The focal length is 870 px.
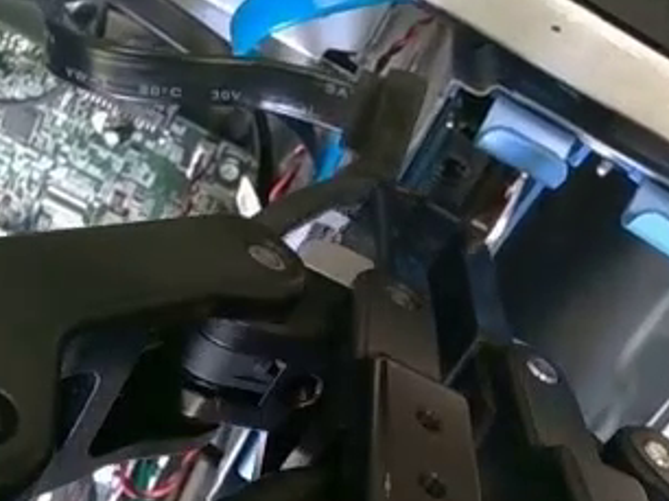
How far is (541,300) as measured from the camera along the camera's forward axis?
0.756 feet

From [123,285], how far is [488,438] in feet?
0.173

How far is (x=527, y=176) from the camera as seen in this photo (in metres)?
0.163

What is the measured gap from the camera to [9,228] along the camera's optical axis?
33.0 centimetres

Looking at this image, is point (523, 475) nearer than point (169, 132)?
Yes

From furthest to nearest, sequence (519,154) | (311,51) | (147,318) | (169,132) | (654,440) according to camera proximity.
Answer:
(169,132)
(311,51)
(519,154)
(654,440)
(147,318)

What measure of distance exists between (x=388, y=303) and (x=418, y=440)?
0.032 metres

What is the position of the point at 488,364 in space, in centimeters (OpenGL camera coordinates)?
(2.2, -1.7, -12.4)

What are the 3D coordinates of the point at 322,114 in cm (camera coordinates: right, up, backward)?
(-0.2, 1.9, -12.5)

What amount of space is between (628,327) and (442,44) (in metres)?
0.087

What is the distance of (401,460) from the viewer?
0.084m

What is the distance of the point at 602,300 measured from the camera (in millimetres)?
217

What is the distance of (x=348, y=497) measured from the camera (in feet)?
0.271

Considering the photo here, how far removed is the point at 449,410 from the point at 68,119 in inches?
9.66

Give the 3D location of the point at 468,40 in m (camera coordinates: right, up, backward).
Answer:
(0.023, 0.036, -0.150)

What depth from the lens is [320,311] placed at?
0.114 m

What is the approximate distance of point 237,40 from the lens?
0.147m

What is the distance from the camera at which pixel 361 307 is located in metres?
0.113

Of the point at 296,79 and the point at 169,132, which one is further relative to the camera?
the point at 169,132

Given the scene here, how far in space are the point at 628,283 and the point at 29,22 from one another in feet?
0.707

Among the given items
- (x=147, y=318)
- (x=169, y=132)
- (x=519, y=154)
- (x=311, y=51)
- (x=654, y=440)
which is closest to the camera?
(x=147, y=318)

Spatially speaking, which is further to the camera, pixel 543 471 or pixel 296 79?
pixel 296 79

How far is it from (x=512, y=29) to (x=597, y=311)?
108mm
